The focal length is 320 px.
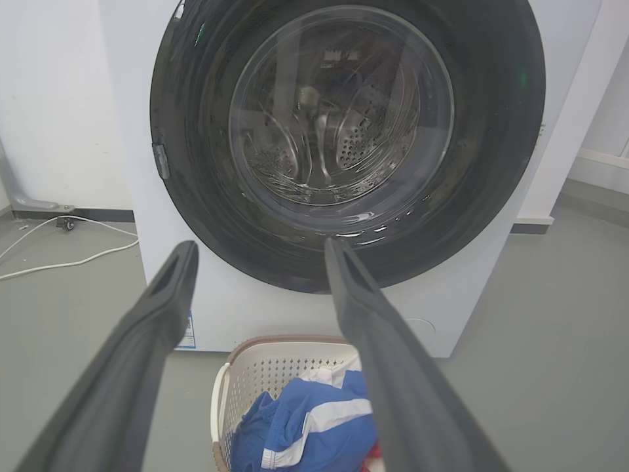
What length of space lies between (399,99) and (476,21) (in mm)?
126

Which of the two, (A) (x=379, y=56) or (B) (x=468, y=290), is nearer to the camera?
(A) (x=379, y=56)

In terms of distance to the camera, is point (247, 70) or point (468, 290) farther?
point (468, 290)

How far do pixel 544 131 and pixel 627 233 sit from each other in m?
1.323

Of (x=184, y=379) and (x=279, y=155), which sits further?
(x=184, y=379)

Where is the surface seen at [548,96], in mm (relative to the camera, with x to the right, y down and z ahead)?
(310, -186, 443)

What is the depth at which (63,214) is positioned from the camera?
40.45 inches

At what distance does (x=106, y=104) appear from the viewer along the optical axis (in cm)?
89.2

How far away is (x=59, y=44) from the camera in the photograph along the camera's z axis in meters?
0.802

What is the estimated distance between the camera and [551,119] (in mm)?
461

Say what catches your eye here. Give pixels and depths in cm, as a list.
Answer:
- door (343,131): 49.1 cm

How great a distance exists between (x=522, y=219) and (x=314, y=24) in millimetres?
1189

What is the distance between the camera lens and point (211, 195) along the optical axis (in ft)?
1.443

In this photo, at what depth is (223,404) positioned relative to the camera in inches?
17.73

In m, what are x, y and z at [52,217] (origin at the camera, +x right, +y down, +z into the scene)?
(-0.951, -0.064, 1.044)

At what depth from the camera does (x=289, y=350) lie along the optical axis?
1.856 ft

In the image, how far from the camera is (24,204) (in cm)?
99.2

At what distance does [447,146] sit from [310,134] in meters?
0.193
